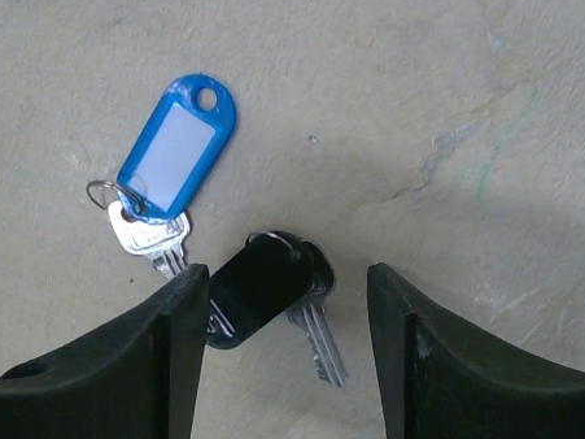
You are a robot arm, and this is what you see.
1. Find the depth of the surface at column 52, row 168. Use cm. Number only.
16.0
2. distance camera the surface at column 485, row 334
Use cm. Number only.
9.2
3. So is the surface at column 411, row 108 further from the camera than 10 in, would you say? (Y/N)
N
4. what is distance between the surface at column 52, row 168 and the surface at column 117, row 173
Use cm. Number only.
2.2
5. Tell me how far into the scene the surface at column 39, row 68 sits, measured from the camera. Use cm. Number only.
14.9
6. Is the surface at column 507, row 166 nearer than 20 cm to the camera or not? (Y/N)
Y
